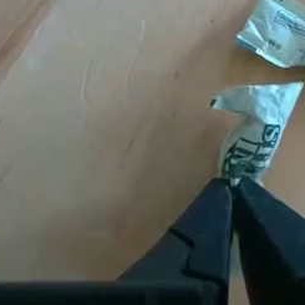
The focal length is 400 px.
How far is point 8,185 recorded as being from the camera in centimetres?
11.0

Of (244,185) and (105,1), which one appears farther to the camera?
(105,1)

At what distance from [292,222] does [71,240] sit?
56 mm

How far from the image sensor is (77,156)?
0.11 meters

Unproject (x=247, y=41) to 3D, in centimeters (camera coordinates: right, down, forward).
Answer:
(2.9, -3.4, 12.0)

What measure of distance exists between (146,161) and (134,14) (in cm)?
4.7

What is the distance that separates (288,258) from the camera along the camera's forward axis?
66 mm

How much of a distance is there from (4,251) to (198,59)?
7.5cm

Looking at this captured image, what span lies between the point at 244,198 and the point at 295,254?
2.7cm

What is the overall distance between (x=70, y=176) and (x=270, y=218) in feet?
0.18

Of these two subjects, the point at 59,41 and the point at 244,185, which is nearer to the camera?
the point at 244,185

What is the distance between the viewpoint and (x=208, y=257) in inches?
2.61

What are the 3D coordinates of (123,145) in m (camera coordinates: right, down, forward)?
(-0.008, -0.002, 0.115)

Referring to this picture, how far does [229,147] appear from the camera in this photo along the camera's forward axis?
0.365 feet

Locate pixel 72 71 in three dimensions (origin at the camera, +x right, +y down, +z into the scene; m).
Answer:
(-0.022, -0.023, 0.119)

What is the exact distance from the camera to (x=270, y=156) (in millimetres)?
110

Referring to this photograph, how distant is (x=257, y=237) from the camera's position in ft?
0.28

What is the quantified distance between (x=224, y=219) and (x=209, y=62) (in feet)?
0.19

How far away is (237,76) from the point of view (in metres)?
0.12

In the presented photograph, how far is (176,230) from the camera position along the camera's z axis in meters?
0.08
